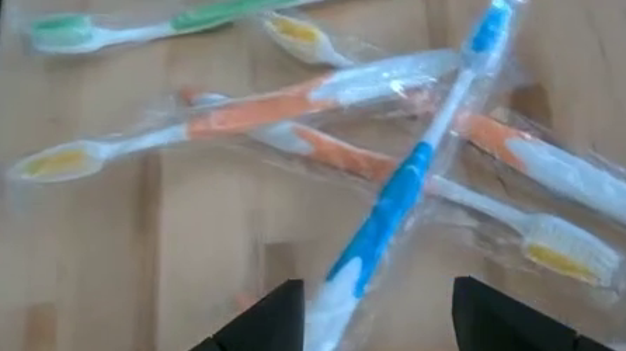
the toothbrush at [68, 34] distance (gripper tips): 20.2cm
